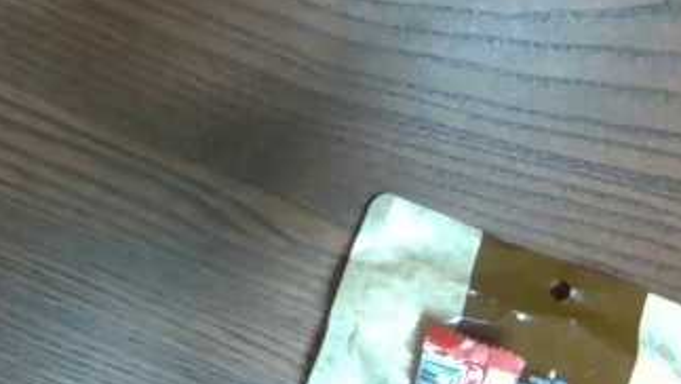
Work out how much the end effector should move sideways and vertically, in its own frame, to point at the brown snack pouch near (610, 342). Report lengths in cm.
Right 10.4 cm; down 12.2 cm

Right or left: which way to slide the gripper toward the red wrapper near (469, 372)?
Right

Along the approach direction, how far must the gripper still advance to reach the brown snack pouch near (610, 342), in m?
0.120 m

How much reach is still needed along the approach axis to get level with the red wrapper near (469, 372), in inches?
3.8 in

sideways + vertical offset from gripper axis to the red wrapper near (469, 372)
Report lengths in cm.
Right 4.6 cm; down 11.1 cm

